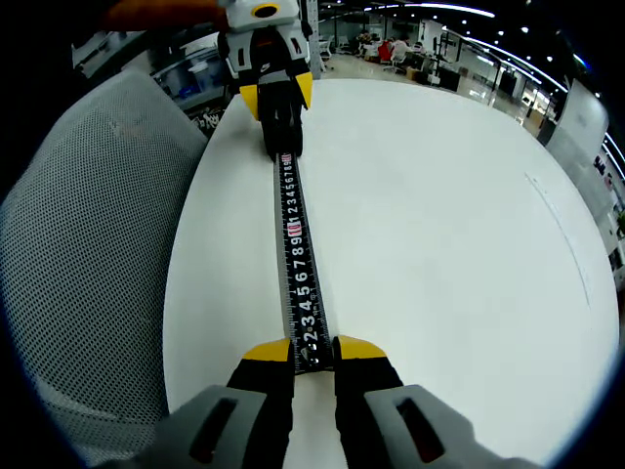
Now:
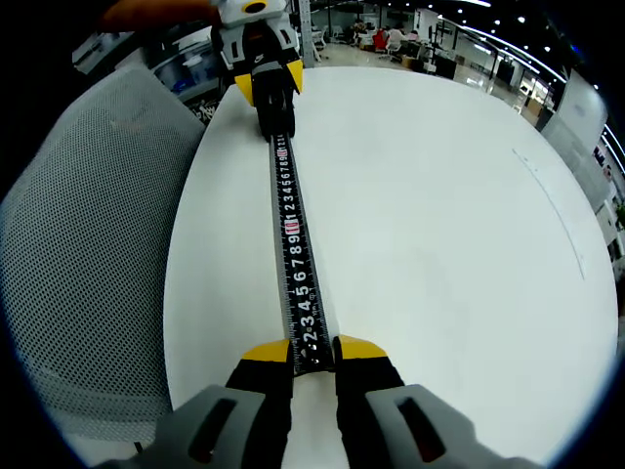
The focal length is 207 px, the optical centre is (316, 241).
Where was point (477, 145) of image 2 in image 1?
[480, 161]
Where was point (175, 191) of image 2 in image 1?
[177, 202]
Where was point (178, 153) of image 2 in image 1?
[181, 163]
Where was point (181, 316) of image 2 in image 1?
[180, 328]
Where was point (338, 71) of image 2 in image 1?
[343, 84]
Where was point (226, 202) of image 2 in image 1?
[227, 218]
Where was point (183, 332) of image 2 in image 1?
[181, 345]
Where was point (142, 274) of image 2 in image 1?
[142, 284]
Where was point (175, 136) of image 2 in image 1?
[179, 145]
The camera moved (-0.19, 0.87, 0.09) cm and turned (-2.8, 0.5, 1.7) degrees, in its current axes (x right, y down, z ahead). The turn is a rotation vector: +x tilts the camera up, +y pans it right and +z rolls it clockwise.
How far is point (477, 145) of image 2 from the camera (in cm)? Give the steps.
Same point in image 1: (480, 161)
Lens distortion: too large to triangulate
Estimated depth ≈ 23.6 cm
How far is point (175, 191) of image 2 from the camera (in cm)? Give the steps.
Same point in image 1: (177, 202)
Lens distortion: too large to triangulate
Estimated depth ≈ 22.6 cm
